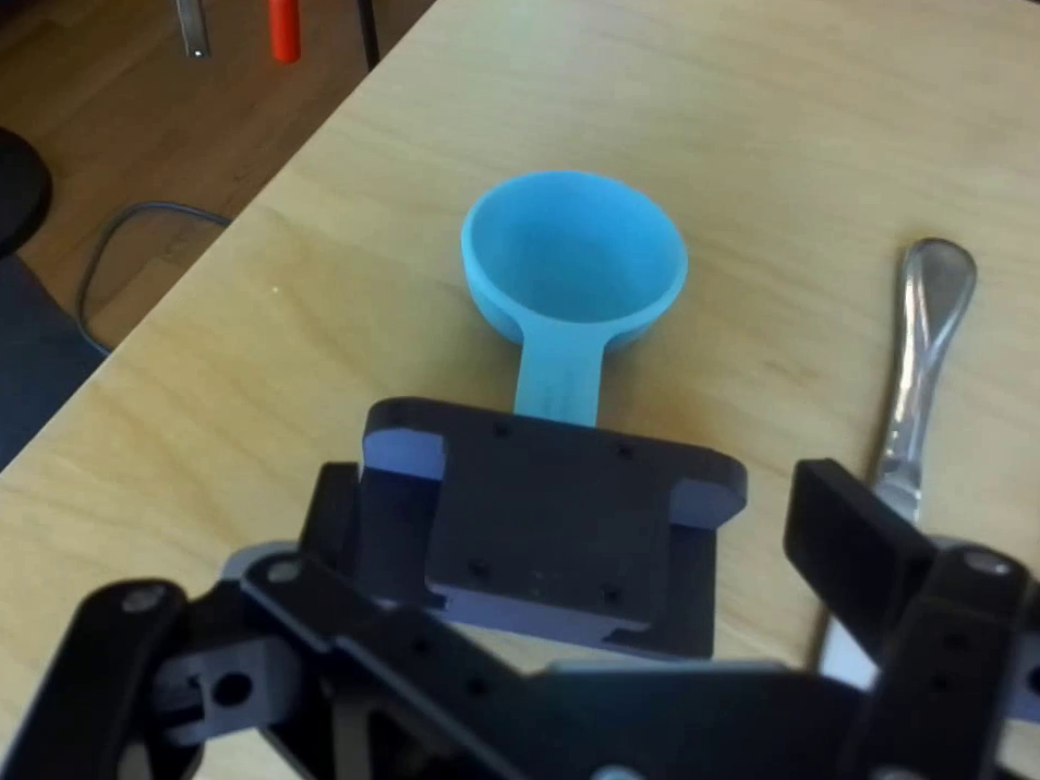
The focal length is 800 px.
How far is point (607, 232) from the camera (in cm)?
26.3
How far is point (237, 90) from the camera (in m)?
1.47
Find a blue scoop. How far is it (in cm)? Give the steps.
Position in the image: (577, 244)
Opposite edges: (462, 227), (628, 335)
Size in the image = √((628 − 462)² + (335 − 227)²) = 198 px
Actual size ≈ 6.0 cm
Depth = focal length × actual size / size in the image = 800 × 6.0 / 198 = 24.2 cm
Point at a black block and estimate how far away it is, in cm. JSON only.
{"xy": [549, 517], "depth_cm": 18.3}
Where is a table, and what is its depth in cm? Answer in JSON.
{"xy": [772, 116], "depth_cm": 34.2}
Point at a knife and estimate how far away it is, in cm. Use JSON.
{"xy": [915, 388], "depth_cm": 26.3}
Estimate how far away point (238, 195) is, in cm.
132.1
